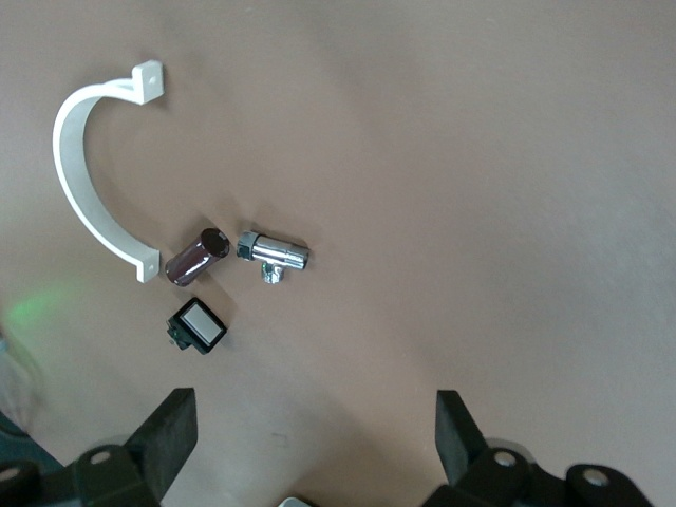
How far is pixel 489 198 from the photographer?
0.283 m

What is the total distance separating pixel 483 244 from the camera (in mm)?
301

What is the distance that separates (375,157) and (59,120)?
259 mm

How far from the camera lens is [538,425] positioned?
0.371 m

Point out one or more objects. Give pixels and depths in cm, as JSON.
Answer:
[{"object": "curved white plastic clip", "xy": [86, 174], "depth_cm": 37.4}, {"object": "dark brown cylinder", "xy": [198, 257], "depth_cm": 35.0}, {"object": "small chrome fitting", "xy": [273, 252], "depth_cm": 33.6}]

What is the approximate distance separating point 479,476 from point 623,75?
0.785ft

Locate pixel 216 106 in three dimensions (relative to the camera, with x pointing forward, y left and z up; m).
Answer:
(0.307, 0.094, 0.114)

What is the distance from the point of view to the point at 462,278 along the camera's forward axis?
1.049 ft

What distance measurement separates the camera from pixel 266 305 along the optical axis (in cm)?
39.2

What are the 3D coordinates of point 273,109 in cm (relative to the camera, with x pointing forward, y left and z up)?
(29.6, 5.0, 10.8)

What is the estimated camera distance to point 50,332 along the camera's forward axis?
1.709 ft

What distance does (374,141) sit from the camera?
0.287m

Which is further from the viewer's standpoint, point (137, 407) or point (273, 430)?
point (137, 407)

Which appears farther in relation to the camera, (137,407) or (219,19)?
(137,407)

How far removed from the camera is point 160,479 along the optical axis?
12.2cm

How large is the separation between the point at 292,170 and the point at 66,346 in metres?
0.426

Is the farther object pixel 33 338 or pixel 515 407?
pixel 33 338

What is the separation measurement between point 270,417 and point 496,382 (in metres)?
0.261
